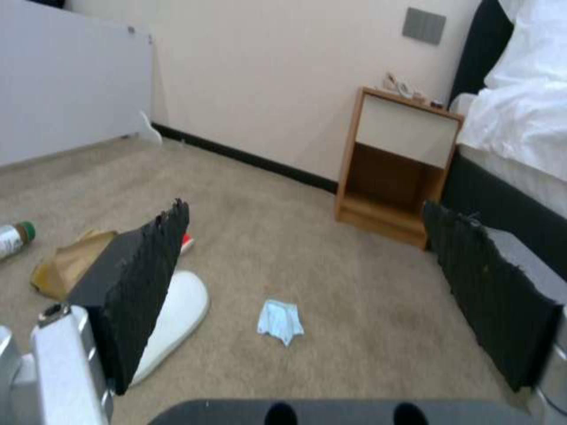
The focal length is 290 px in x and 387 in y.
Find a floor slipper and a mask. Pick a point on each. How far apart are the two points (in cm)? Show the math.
Floor slipper: at (174, 321), depth ≈ 59.7 cm
Mask: at (279, 319), depth ≈ 70.5 cm
Gap in the image plane ≈ 22.0 cm
Depth gap = 70.5 - 59.7 = 10.8 cm
Distance = √(gap in the image plane² + depth gap²) = √(22.0² + 10.8²) = 24.5 cm
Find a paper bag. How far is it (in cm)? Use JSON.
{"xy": [68, 266], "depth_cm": 61.1}
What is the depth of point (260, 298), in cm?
76.0
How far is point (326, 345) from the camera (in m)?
0.685
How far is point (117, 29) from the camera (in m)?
1.301
